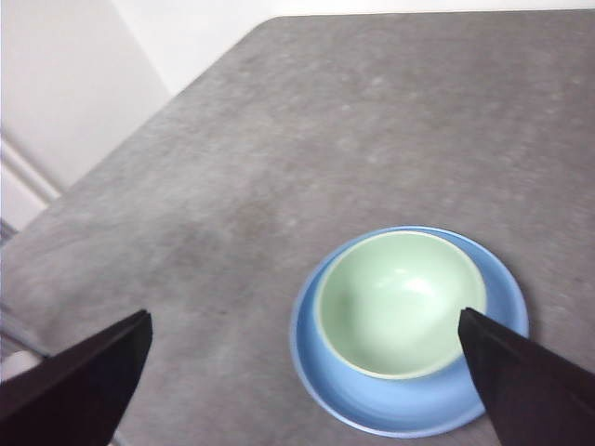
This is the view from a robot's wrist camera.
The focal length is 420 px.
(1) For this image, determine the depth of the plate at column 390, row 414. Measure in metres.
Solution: 0.338 m
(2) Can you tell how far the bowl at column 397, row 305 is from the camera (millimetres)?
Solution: 399 mm
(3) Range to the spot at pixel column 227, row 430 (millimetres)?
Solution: 380 mm
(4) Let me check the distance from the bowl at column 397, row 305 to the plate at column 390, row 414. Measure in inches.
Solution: 3.9 in
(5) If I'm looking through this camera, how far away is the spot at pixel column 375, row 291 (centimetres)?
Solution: 40.9 cm
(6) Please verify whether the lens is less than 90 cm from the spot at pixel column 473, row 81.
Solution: yep
